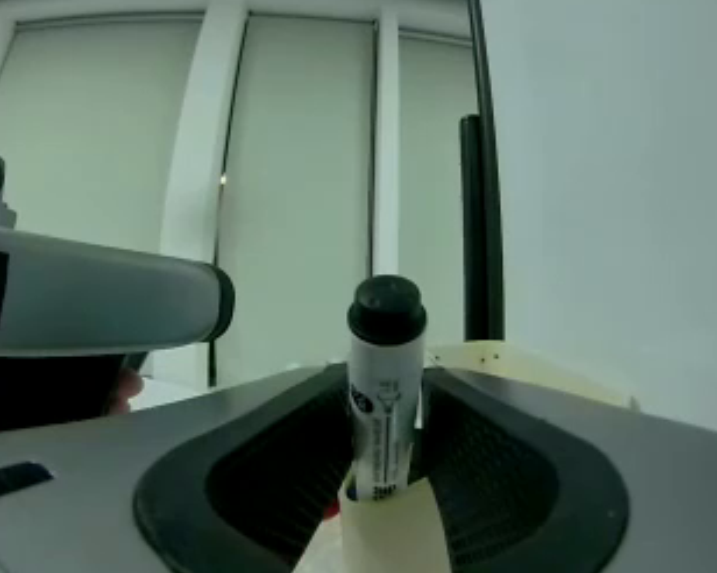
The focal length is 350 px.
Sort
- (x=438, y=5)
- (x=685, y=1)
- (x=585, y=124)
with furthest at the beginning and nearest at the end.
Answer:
(x=438, y=5)
(x=585, y=124)
(x=685, y=1)

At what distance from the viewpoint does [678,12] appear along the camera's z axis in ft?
0.227

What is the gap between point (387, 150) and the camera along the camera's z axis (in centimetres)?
174.2

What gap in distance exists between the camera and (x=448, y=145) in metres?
1.831

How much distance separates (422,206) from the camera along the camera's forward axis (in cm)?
186.9

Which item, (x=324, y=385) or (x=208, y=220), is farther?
(x=208, y=220)

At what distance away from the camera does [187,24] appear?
5.244 ft

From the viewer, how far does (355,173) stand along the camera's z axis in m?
1.822

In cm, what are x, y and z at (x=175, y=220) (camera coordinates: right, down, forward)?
(-92.1, -29.5, 165.4)

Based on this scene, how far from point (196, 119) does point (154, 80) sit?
18.23 inches

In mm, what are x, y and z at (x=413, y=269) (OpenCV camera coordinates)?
(296, -89, 1914)

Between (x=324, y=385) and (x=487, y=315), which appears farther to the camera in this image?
(x=487, y=315)

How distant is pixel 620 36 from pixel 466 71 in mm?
2114

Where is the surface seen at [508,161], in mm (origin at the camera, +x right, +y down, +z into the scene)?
(98, -77, 206)

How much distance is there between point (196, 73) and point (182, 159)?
18.92 inches

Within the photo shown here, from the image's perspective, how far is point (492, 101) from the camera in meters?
0.217

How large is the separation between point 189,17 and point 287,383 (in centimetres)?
239.3

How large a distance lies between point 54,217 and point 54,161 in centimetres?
33.3

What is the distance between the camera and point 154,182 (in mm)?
1726

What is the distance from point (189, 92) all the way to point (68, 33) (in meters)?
1.149

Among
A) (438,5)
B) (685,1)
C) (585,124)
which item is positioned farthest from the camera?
(438,5)

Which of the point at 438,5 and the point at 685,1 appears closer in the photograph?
the point at 685,1

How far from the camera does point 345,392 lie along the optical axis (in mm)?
109
